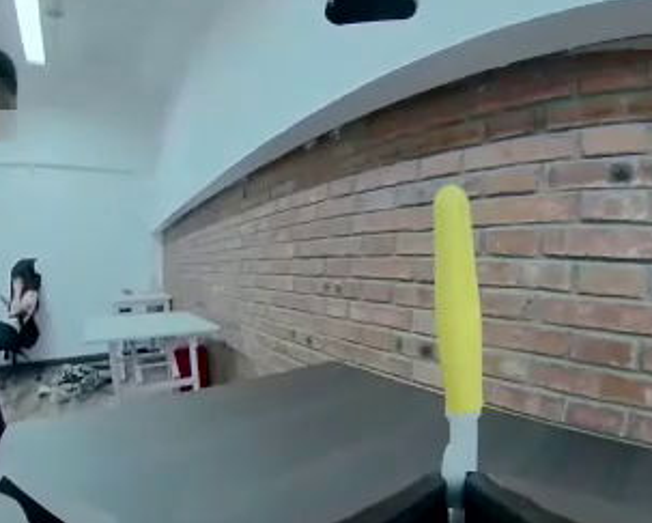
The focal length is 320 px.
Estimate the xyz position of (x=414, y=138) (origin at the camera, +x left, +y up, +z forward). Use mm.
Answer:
(-188, 292, 738)

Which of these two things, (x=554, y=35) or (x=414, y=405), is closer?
(x=554, y=35)

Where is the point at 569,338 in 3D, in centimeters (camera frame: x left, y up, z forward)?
(-38.1, -12.0, 40.7)

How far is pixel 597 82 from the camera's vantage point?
15.46 inches

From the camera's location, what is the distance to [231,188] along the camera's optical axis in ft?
5.90

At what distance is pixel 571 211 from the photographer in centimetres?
42.4

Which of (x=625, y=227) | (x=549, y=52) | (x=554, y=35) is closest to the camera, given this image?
(x=625, y=227)

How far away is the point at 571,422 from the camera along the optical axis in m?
0.38

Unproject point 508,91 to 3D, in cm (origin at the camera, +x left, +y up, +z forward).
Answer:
(-32.1, 34.8, 53.8)

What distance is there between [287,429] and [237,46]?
1737 mm

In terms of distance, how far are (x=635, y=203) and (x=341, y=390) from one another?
67.6 centimetres

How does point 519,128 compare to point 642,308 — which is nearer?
point 642,308

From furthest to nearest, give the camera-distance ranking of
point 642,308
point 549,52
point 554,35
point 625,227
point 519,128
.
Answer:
point 519,128
point 549,52
point 554,35
point 625,227
point 642,308

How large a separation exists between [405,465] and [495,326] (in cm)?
30.6

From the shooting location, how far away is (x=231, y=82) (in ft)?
5.07

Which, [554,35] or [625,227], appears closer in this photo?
[625,227]

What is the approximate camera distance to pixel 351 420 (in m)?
0.54

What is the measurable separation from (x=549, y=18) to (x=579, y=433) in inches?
26.48

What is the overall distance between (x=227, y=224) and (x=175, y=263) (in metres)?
1.58

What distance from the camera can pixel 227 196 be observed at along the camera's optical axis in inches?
72.92

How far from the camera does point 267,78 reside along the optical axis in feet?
3.82

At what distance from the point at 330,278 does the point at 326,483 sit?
2.158 feet

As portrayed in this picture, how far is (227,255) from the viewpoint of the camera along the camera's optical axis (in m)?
1.80
